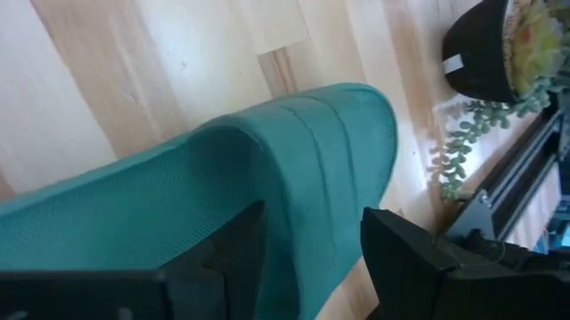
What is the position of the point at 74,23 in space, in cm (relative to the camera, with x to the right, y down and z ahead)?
(-8.9, -5.9, 12.1)

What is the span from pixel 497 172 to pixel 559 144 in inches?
8.60

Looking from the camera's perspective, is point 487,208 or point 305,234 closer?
point 305,234

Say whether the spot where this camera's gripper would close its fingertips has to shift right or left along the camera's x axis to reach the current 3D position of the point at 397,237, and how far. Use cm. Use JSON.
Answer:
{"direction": "right", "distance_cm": 1.9}

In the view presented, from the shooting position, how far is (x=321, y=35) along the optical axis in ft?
0.647

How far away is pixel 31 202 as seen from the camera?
0.099 m

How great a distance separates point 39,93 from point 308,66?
0.469 ft

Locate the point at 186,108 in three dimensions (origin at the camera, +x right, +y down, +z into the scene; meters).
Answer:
(-0.051, -0.028, 0.148)

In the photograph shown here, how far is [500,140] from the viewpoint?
375 millimetres

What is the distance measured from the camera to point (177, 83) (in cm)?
14.5

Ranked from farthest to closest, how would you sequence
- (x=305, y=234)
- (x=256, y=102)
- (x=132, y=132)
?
1. (x=256, y=102)
2. (x=132, y=132)
3. (x=305, y=234)

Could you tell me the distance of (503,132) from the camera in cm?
38.1

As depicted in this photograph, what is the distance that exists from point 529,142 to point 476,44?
0.253 meters

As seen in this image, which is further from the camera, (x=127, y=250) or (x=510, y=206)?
(x=510, y=206)

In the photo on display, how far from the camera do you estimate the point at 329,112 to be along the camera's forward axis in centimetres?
12.9

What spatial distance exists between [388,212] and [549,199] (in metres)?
0.591

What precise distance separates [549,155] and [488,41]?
35.6 centimetres

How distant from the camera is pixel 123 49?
13.1cm

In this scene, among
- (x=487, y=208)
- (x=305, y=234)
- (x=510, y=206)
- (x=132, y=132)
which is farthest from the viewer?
(x=510, y=206)

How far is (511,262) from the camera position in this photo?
0.754 feet

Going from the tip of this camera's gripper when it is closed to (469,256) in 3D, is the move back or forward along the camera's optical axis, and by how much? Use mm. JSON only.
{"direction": "back", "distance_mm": 45}

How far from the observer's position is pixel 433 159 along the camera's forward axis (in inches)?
11.13

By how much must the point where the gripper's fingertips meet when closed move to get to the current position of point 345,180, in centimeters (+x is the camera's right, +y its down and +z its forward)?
(1.7, -1.0, 2.0)

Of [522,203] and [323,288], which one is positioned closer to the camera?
[323,288]

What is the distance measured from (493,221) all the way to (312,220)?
0.329 meters

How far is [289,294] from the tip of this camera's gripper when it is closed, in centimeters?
3.8

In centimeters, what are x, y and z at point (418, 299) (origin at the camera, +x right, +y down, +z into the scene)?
(3.1, 3.2, 6.7)
